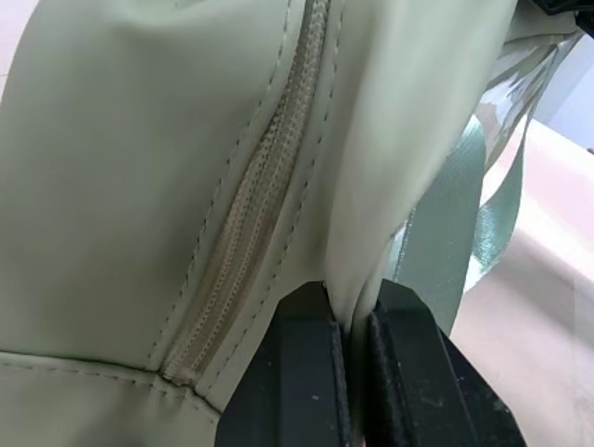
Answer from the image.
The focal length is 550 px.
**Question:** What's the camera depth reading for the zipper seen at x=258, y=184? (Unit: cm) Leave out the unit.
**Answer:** 10.1

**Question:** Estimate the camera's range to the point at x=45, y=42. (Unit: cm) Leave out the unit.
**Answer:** 9.7

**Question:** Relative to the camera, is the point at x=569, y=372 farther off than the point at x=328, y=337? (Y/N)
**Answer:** Y

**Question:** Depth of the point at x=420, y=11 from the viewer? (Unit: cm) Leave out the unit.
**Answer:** 9.2

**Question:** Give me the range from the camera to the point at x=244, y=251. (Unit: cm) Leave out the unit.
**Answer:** 10.4

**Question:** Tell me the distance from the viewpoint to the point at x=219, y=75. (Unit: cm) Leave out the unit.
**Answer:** 9.5

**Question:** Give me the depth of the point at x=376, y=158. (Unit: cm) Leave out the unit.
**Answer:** 8.5

